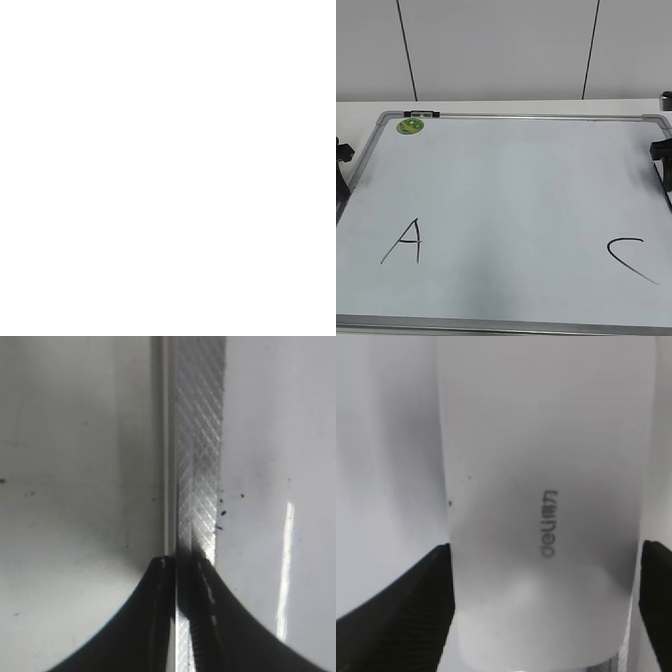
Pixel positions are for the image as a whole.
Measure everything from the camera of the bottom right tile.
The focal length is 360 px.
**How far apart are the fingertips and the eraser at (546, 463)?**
39 millimeters.

